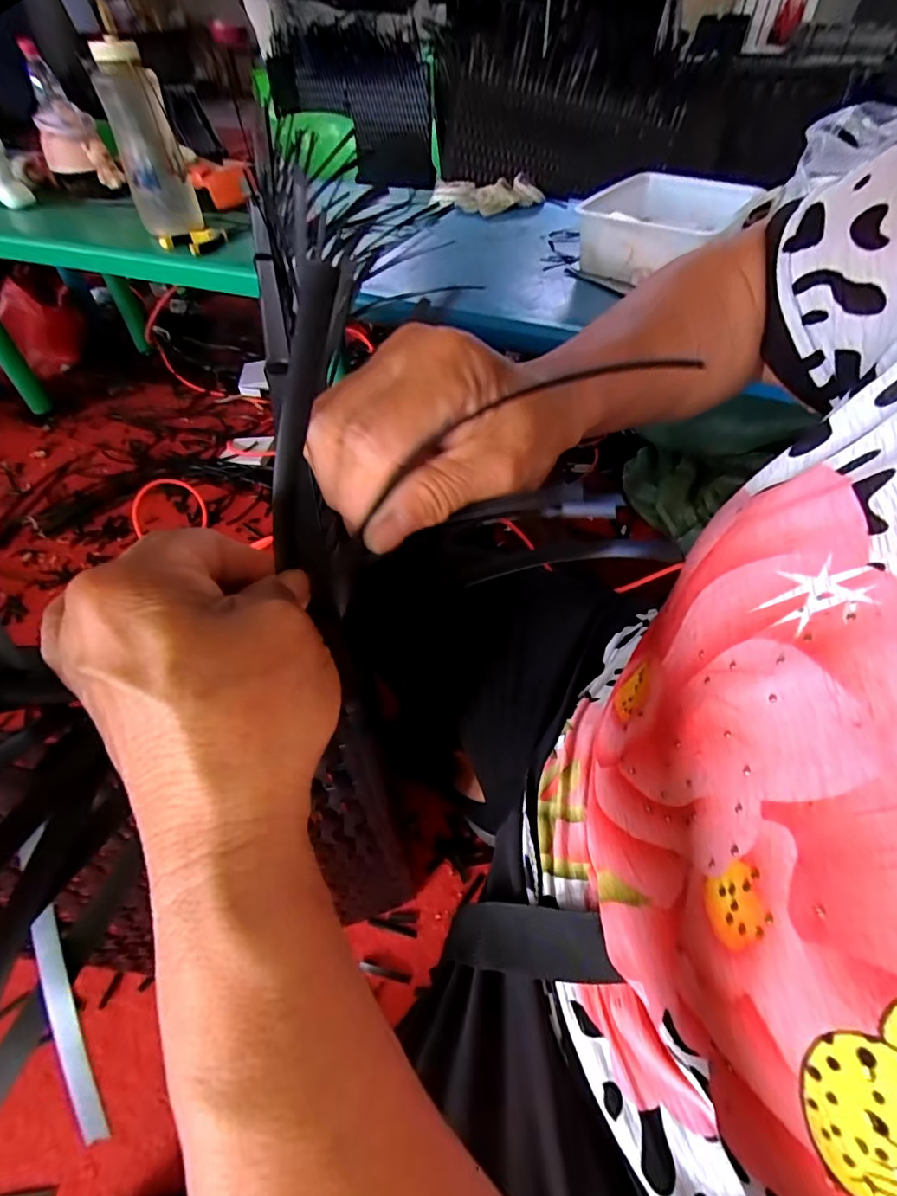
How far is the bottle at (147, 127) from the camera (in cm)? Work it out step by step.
Opposite edges: (110, 40), (178, 237)
Actual size ≈ 35.7 cm
Size in the image = √((178 - 110)² + (237 - 40)²) = 208 px
Focal length ≈ 500 px
Depth = focal length · actual size / size in the image = 500 · 35.7 / 208 = 85.8 cm
